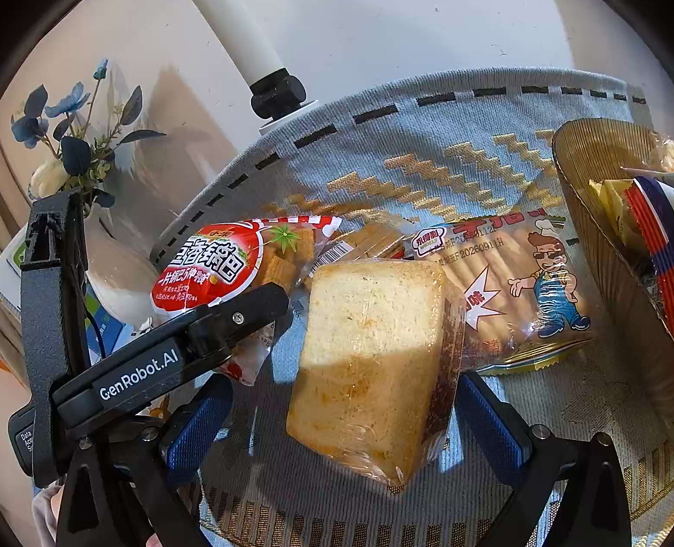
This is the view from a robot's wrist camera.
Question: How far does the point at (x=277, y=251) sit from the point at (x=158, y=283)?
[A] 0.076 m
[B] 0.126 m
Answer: A

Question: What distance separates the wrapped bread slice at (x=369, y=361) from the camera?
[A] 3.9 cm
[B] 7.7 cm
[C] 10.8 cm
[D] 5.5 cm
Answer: B

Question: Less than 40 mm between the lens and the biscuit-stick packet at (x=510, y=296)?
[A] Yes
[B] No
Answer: B

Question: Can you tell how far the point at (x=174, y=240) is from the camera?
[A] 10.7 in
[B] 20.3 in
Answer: A

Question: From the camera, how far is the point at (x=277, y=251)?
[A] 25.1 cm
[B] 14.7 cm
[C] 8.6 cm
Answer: B

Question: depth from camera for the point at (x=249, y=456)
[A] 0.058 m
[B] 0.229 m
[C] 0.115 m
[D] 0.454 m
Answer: C

